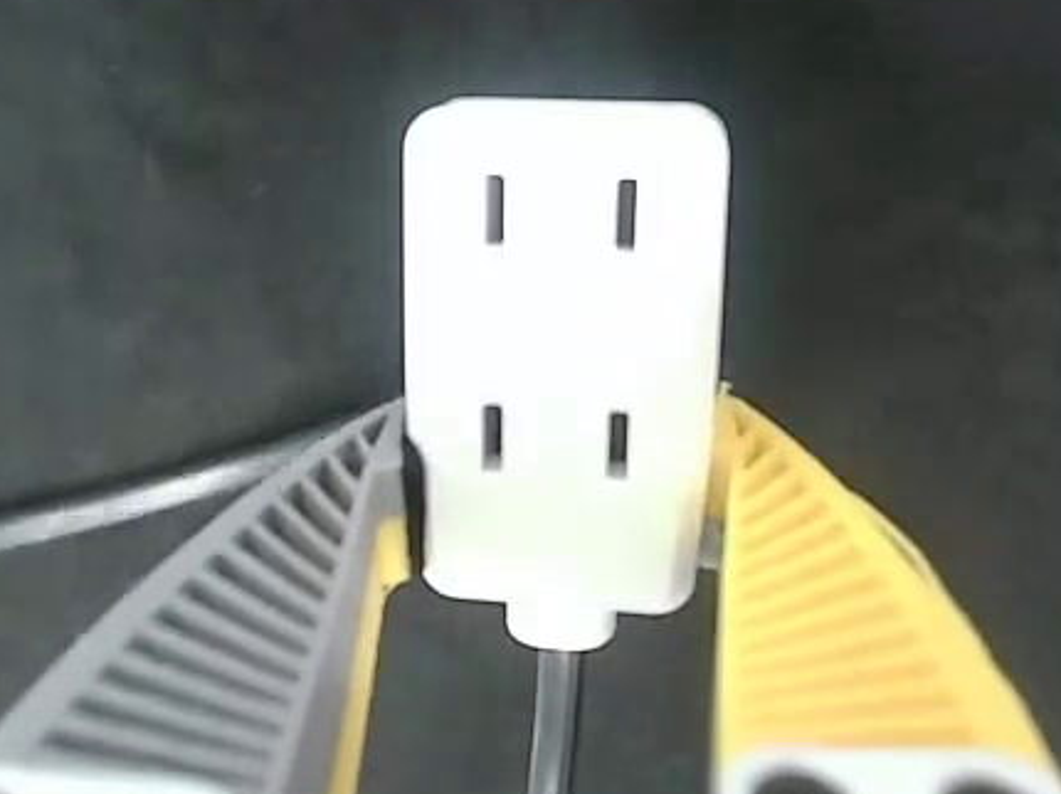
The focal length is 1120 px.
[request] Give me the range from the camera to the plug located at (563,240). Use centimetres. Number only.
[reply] 10.7
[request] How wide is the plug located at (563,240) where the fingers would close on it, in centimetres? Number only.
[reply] 3.1
